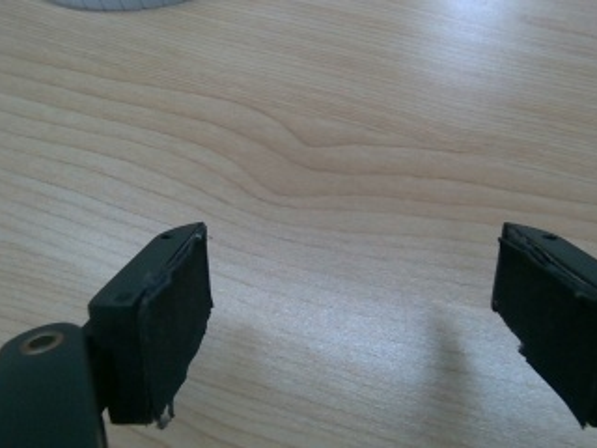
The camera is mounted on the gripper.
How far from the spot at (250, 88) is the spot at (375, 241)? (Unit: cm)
The distance is about 8.9 cm.

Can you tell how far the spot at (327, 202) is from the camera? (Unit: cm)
14.5 cm or so.

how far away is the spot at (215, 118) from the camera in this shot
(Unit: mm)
Maybe 168 mm.

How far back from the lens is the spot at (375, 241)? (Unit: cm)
Roughly 13.6 cm.

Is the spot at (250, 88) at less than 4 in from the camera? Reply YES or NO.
NO

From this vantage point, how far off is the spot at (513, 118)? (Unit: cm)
16.0 cm from the camera.

